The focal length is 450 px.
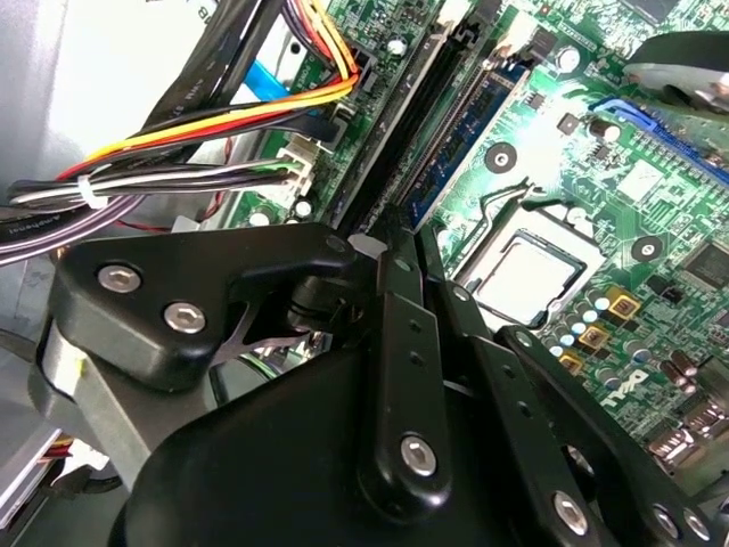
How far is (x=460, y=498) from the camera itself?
71 millimetres

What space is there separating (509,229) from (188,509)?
6.09 inches

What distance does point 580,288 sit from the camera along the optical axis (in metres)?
0.192

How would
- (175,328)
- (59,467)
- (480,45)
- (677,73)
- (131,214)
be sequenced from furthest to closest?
(131,214), (59,467), (480,45), (677,73), (175,328)

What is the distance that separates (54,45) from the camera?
0.171 metres

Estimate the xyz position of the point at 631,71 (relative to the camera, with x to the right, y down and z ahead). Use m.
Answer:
(0.079, -0.058, 0.131)

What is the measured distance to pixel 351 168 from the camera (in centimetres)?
17.1

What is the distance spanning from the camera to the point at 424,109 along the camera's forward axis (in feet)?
0.517

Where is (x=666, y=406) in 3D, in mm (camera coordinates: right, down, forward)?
(153, 69, 224)

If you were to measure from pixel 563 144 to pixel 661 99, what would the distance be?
0.036 metres

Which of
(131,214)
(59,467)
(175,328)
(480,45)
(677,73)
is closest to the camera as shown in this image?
(175,328)

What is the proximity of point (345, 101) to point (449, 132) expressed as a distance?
0.039 m

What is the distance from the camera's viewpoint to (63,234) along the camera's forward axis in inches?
5.08

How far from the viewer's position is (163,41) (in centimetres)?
16.9

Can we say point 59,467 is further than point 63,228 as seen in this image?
Yes

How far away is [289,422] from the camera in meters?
0.070

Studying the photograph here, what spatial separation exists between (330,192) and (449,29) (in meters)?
0.073

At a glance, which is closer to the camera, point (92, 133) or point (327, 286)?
point (327, 286)

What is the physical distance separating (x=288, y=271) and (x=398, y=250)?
43mm

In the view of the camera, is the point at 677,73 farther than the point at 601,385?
No

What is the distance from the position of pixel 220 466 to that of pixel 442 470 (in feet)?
0.103

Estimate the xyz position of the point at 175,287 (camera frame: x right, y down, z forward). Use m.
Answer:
(-0.033, 0.003, 0.079)

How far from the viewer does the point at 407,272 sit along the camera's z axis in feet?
0.410
